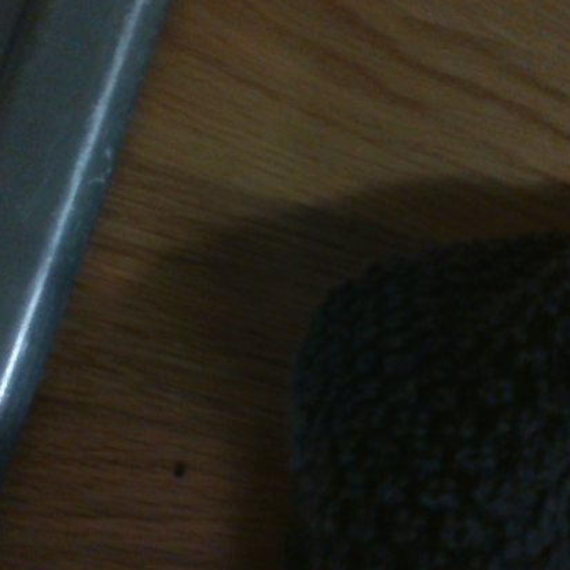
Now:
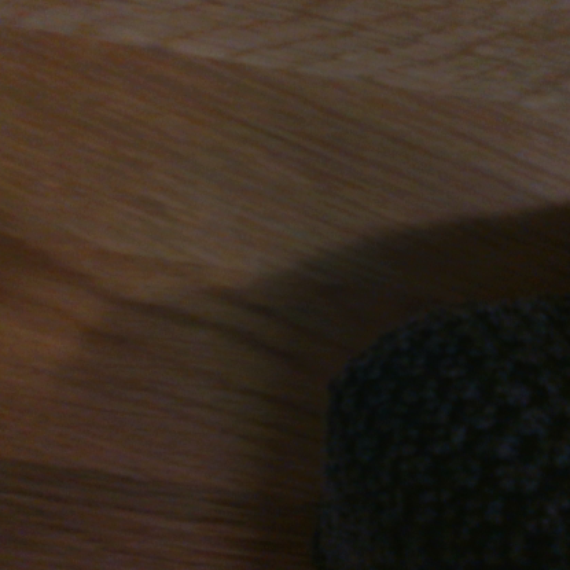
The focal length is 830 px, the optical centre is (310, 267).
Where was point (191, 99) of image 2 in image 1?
out of view
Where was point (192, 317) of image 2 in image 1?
[489, 93]
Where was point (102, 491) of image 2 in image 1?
[389, 246]
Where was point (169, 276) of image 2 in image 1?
[470, 50]
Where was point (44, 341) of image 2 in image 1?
[344, 95]
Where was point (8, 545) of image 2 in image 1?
[295, 284]
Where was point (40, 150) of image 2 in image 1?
out of view
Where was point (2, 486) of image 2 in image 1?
[293, 227]
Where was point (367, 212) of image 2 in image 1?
out of view
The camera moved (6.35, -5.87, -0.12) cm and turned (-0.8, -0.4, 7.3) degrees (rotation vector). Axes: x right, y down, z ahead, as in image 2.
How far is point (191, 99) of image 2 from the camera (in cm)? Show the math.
Same point in image 1: out of view, so can't triangulate
Depth by eye ≈ 19.8 cm
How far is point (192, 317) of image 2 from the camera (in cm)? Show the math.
Same point in image 1: (489, 93)
Lens distortion: small
Corrected for the turn = (489, 93) rotated by (0.8, 0.4, -7.3) degrees = (471, 59)
Shift in x = 471 - 192 = 279 px
Pixels from centre = 471 - 310 = 161 px
Depth = (focal length × move right - pixels from centre × move ahead) / shift = (830 × 6.35 - 161 × (-0.12)) / 279 = (5270.5 - (-19.32)) / 279 = 5289.82 / 279 = 19.0 cm
